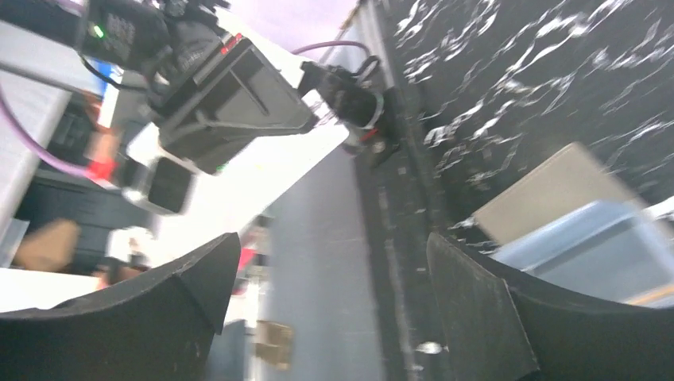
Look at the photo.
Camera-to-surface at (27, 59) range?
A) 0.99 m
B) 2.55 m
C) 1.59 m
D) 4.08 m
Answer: B
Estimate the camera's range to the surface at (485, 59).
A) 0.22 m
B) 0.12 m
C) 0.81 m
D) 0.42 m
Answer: D
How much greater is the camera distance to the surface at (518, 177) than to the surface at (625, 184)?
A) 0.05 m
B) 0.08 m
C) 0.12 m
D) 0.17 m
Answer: B
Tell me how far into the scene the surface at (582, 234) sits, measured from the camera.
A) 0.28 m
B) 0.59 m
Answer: A
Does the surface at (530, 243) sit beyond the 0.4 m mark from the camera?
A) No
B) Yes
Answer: A
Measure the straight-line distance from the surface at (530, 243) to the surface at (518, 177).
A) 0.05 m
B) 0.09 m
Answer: B
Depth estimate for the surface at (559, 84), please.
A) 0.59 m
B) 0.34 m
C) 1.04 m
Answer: B
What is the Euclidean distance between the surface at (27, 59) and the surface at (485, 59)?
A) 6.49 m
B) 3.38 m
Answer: B
